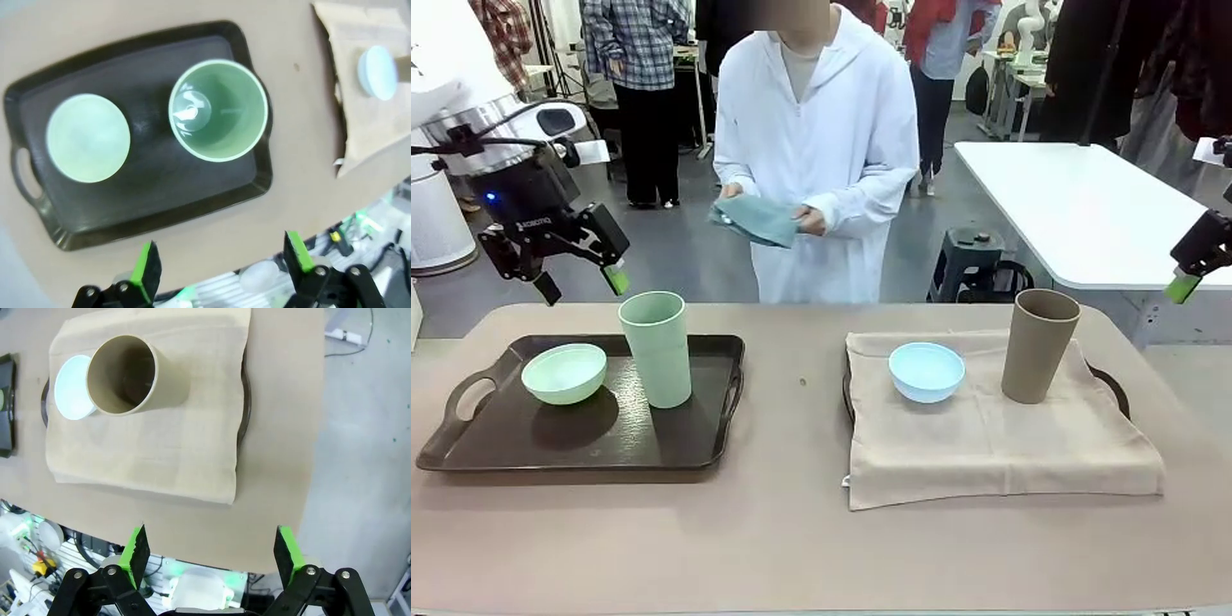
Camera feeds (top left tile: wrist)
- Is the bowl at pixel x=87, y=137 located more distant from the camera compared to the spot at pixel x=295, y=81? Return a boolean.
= false
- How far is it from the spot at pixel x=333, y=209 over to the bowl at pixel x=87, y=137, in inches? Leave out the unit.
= 20.0
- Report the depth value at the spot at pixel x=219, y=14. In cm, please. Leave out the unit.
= 32.8
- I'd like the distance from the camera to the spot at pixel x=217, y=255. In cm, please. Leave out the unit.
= 41.7
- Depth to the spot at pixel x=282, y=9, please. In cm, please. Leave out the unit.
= 34.8
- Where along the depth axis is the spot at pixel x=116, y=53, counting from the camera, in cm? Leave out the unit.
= 30.0
